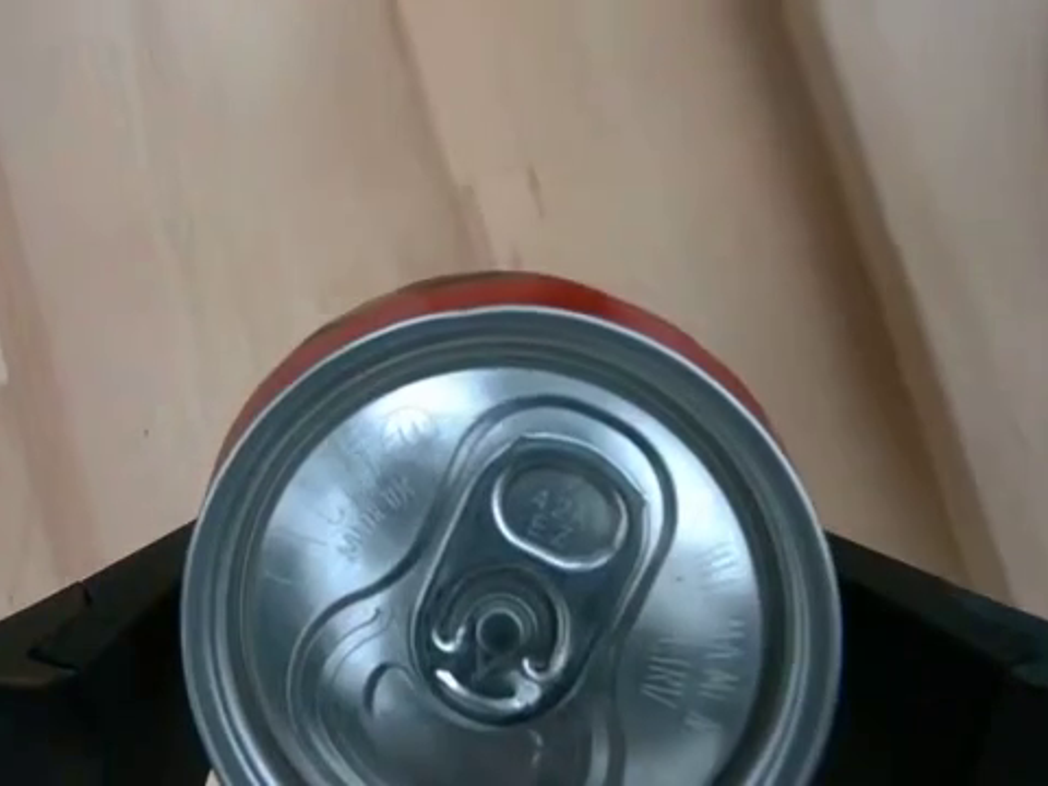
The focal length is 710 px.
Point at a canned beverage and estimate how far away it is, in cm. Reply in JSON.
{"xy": [511, 599], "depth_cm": 6.9}
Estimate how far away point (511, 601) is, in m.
0.069
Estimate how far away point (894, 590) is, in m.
0.071
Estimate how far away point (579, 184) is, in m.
0.188
